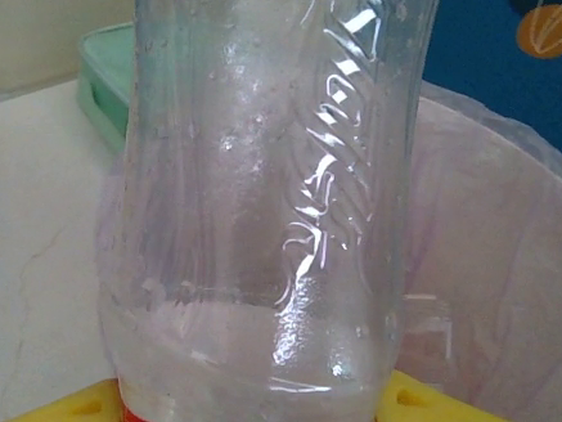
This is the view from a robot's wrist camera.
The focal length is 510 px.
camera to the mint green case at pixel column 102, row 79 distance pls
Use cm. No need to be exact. 58
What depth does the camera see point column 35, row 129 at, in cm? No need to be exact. 60
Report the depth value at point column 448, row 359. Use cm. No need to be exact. 36
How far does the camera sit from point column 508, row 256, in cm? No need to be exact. 33
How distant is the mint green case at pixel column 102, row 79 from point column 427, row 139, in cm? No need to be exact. 40
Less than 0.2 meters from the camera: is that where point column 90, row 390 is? Yes
